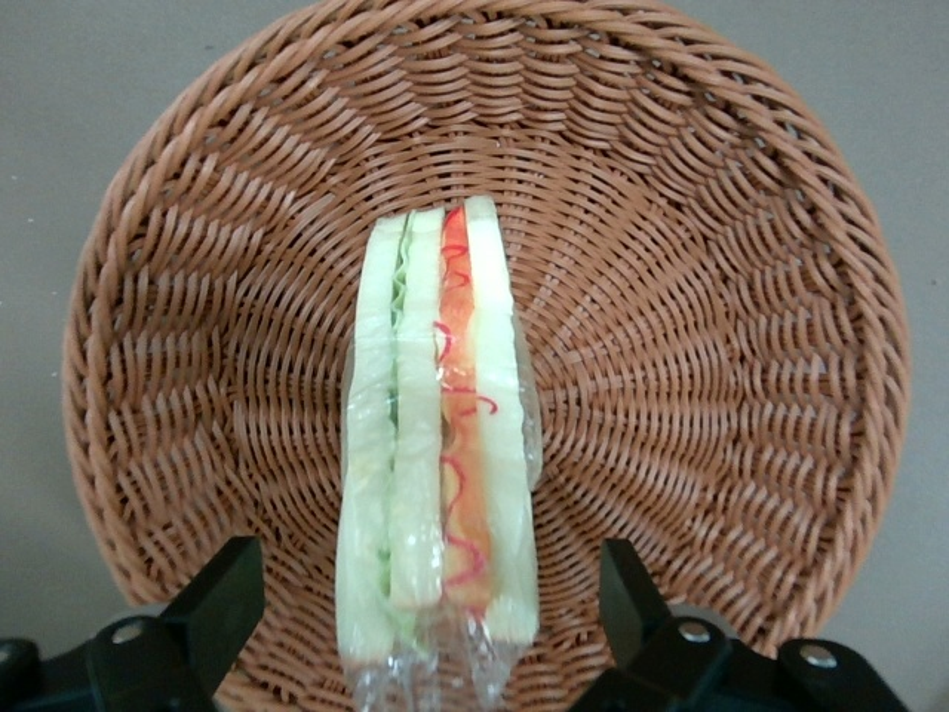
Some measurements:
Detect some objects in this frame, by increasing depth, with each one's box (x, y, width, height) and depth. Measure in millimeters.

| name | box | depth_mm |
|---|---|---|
| wrapped sandwich | [337, 197, 203, 512] | 136 |
| brown wicker basket | [64, 0, 843, 711] | 239 |

